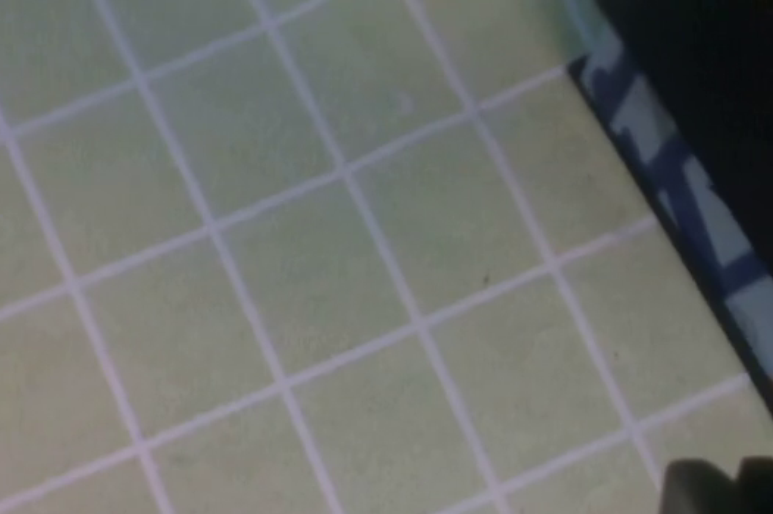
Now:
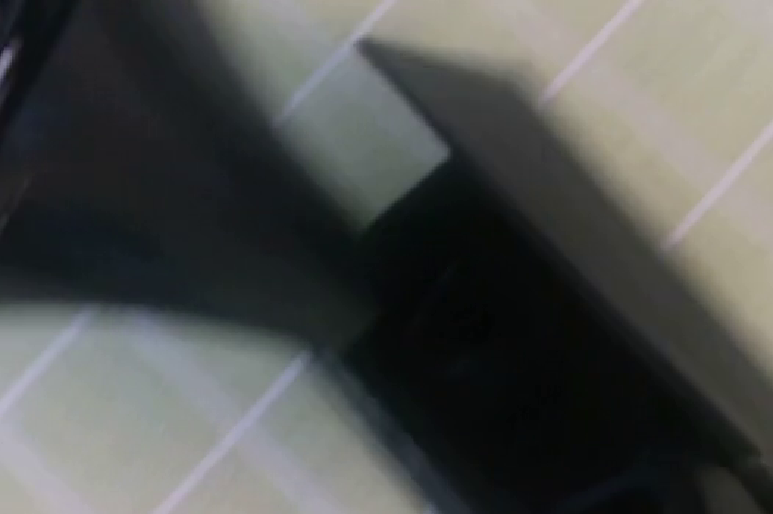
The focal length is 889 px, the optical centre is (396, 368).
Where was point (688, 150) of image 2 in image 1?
out of view
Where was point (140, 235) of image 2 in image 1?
out of view
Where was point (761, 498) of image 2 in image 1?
on the gripper
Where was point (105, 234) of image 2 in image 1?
out of view
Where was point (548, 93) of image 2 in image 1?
out of view
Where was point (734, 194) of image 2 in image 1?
out of view
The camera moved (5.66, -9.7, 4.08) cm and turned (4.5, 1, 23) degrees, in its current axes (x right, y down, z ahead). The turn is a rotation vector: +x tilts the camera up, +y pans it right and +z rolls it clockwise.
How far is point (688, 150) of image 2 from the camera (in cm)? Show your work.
In image 1: out of view, so can't triangulate
Estimated depth ≈ 22.0 cm
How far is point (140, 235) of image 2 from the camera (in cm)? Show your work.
In image 1: out of view, so can't triangulate
Estimated depth ≈ 13.3 cm
